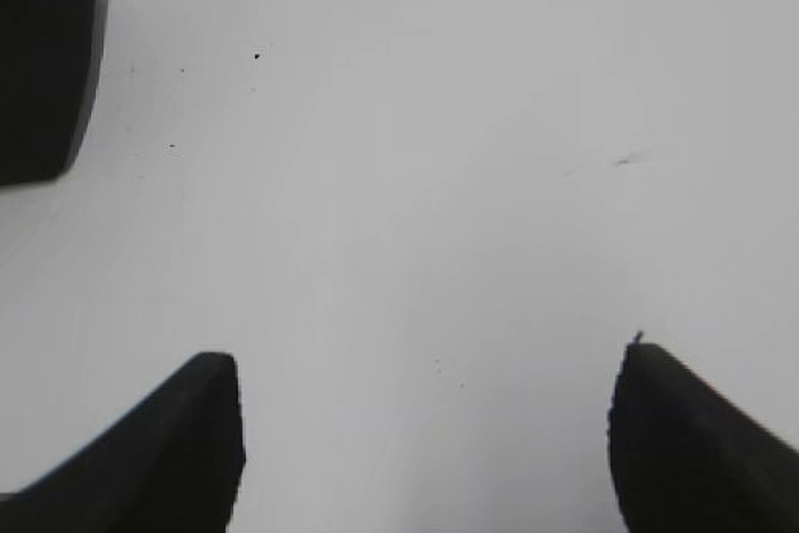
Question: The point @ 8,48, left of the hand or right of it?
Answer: left

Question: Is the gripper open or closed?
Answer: The gripper is open, with a wide gap between its two fingers.

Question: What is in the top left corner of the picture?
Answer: A black object with a rounded edge

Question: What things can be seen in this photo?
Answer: A pale grey surface with small dark specks and scuffs, two dark gripper fingers, and part of a black object.

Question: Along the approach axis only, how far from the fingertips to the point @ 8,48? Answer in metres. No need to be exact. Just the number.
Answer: 0.29

